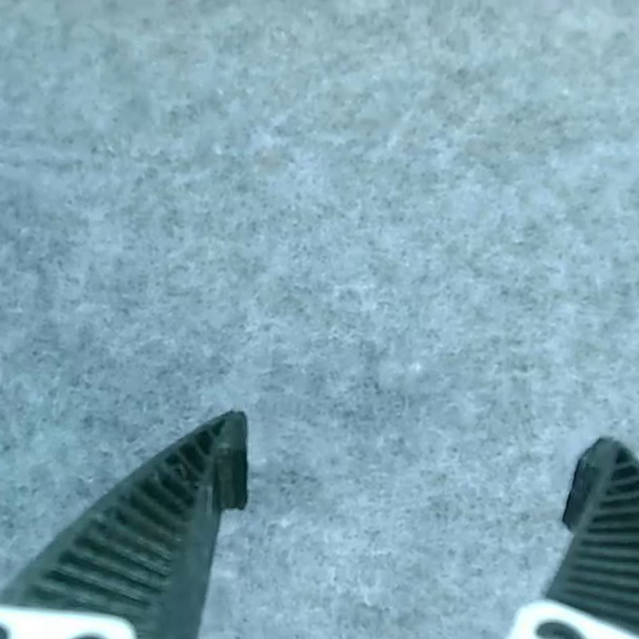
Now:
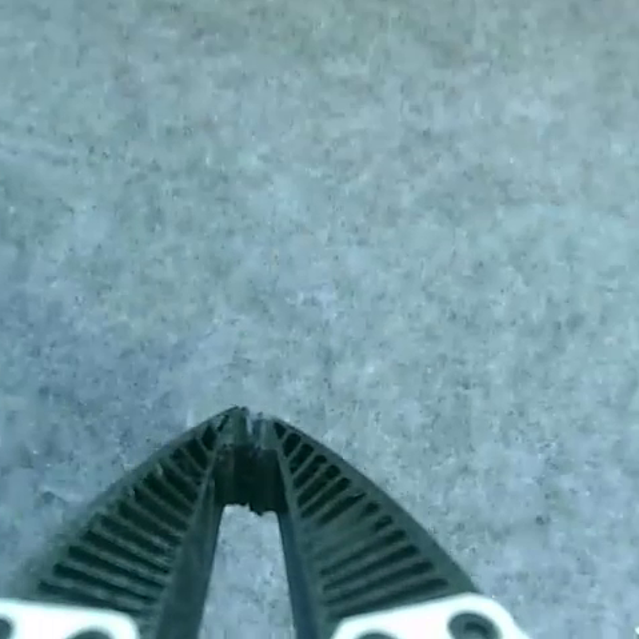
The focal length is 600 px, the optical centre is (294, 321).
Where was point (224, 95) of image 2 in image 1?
[228, 60]
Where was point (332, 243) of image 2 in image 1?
[365, 224]
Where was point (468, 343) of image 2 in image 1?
[524, 320]
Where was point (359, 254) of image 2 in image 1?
[395, 232]
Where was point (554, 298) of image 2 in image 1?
[621, 256]
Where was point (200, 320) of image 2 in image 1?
[234, 329]
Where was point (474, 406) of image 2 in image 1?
[533, 389]
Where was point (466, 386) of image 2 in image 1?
[523, 369]
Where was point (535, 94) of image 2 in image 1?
[591, 1]
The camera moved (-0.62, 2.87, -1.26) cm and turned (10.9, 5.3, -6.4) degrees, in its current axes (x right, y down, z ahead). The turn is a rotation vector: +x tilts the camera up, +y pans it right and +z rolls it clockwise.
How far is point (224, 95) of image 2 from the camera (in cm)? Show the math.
Match in image 1: (228, 60)
Lens distortion: small
With the camera's turn undone = (228, 60) rotated by (-10.9, -5.3, 6.4) degrees = (199, 176)
Parallax in y = 176 - 95 = 81 px
Pixels from centre = 176 - 321 = -145 px
Depth = (focal length × move down - pixels from centre × move ahead) / parallax = (600 × 2.87 - (-145) × (-1.26)) / 81 = (1722 - 182.7) / 81 = 1539.3 / 81 = 19.0 cm
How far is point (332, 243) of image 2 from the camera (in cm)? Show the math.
Match in image 1: (365, 224)
Lens distortion: small
With the camera's turn undone = (365, 224) rotated by (-10.9, -5.3, 6.4) degrees = (312, 344)
Parallax in y = 344 - 243 = 101 px
Pixels from centre = 344 - 321 = 23 px
Depth = (focal length × move down - pixels from centre × move ahead) / parallax = (600 × 2.87 - 23 × (-1.26)) / 101 = (1722 - (-28.98)) / 101 = 1750.98 / 101 = 17.3 cm
